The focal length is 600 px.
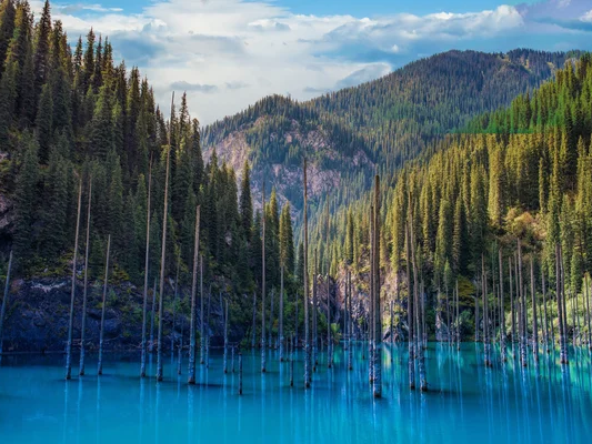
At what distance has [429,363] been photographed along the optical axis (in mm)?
62197

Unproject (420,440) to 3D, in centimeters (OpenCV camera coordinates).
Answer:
(501, 879, 2388)

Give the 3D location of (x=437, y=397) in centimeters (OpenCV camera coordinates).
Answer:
(851, 1061, 3573)

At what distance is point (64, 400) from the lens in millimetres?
32892

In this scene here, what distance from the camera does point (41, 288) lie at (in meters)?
62.9

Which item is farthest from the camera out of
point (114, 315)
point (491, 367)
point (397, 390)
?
point (114, 315)

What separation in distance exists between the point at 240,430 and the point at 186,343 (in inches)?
1955

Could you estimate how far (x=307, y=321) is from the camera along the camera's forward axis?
38.2 meters

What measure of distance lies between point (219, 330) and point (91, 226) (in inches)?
828

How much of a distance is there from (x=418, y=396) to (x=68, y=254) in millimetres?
47788

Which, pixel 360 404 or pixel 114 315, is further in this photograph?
pixel 114 315

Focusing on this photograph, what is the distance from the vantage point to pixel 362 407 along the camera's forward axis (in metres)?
32.4

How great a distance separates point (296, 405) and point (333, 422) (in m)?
5.21

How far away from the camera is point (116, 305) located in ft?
220

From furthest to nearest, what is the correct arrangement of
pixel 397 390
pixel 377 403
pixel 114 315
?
pixel 114 315, pixel 397 390, pixel 377 403

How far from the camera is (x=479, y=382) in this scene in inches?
1757

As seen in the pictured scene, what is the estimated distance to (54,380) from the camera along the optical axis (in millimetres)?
41401

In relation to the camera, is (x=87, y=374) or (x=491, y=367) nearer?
(x=87, y=374)

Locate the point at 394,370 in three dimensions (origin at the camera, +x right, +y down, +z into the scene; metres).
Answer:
(9.39, 14.08, 56.37)

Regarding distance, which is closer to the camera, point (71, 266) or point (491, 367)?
point (491, 367)

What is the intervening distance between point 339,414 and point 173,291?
4882cm

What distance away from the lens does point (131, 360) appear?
58.9 m

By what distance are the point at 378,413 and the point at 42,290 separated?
44.6 meters
